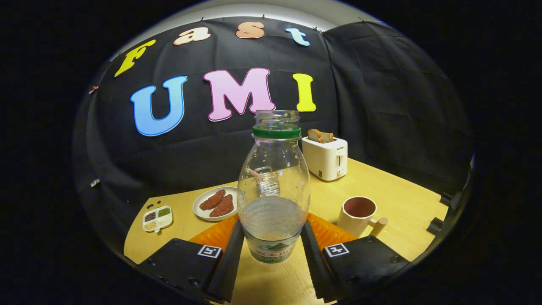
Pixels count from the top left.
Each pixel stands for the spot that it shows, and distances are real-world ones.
The estimated distance from pixel (x=193, y=218) to pixel (x=276, y=170) is 48 cm.
From where the picture was taken, pixel (x=172, y=200) is about 51 cm away.
Along the camera's viewing axis, pixel (x=276, y=170) is 9 cm out.
The scene depth at pixel (x=307, y=182) is 10 cm.
The camera sees pixel (x=212, y=88) at a depth of 58 cm.
The real-world distance between pixel (x=307, y=182) and pixel (x=172, y=200) is approximately 70 cm.
The scene depth at pixel (x=193, y=218) is 39 cm.
